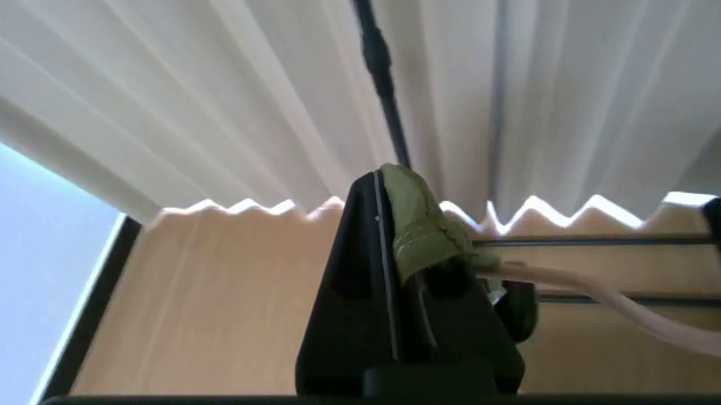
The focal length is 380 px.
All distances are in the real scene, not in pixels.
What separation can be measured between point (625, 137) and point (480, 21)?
1.572ft

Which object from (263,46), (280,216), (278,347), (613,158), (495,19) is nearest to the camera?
(495,19)

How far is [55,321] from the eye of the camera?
129.7 centimetres

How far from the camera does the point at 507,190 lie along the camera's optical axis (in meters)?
1.057

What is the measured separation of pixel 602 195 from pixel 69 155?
5.457 ft

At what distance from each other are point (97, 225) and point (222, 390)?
31.83 inches

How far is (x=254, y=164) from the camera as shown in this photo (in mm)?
1131

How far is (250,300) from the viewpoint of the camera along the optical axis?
1.316 meters

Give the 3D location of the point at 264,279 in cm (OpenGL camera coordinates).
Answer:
(-33.9, -27.4, -133.5)

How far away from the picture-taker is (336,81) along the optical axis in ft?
2.705

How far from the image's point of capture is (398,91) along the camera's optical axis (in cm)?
81.0

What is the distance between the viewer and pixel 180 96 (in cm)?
88.9

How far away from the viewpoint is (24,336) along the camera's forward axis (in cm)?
120.8

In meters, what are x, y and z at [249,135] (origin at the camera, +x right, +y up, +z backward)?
(-0.295, 0.180, -0.999)

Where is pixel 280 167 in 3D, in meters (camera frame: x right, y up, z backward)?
(-0.241, 0.107, -1.142)

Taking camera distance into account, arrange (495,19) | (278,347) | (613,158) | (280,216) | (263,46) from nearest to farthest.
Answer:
(495,19) < (263,46) < (613,158) < (278,347) < (280,216)

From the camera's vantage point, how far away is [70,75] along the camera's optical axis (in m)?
0.871

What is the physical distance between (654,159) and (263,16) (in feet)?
3.004

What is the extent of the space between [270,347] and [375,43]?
1059mm

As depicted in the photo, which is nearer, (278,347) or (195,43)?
(195,43)

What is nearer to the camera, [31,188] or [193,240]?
[31,188]

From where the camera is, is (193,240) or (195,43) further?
(193,240)

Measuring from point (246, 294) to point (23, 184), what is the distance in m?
0.806
